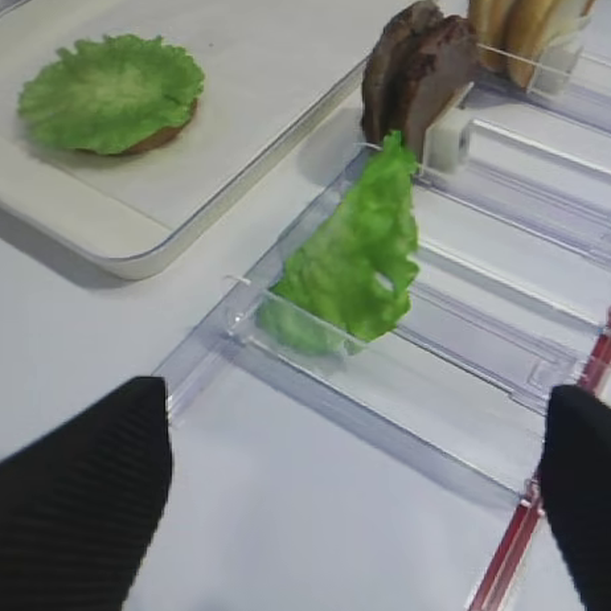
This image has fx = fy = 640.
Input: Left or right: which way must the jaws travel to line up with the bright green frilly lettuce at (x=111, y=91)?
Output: left
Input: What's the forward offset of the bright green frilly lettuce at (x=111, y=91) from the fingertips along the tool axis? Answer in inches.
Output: 13.3 in
